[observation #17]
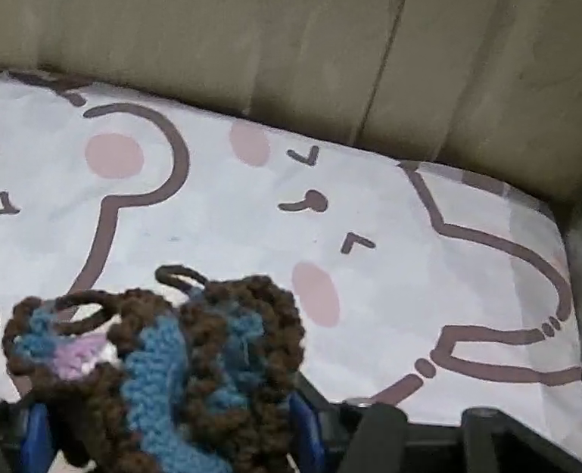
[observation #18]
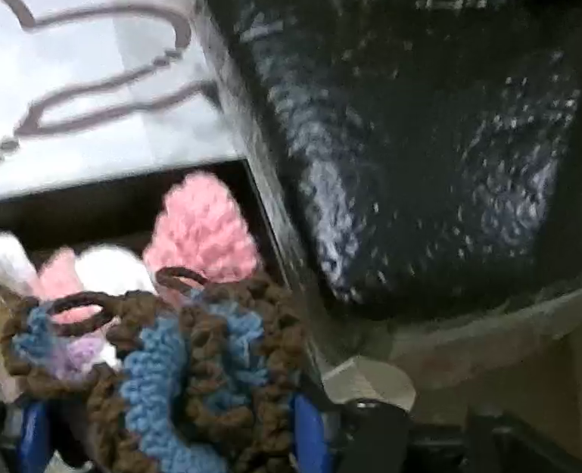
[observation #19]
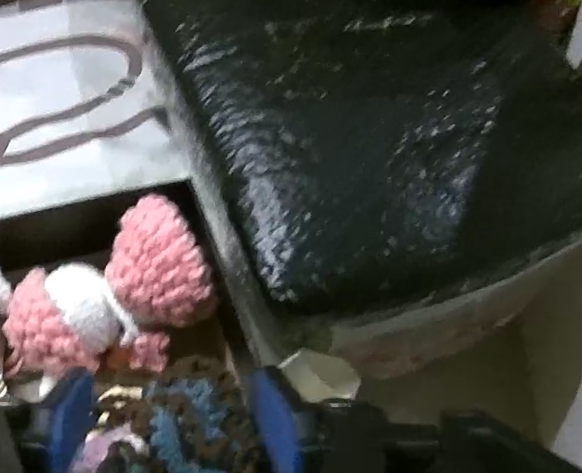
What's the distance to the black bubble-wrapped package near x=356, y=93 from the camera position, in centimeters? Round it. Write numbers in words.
twenty-nine centimetres
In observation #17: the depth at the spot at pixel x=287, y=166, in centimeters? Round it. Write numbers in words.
forty-one centimetres
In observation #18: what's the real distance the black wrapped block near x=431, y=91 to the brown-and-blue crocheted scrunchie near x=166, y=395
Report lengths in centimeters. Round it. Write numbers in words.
twenty centimetres
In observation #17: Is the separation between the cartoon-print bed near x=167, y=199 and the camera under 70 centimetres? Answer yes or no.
yes
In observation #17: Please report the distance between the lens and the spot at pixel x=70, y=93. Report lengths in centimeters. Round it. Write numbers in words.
forty-two centimetres
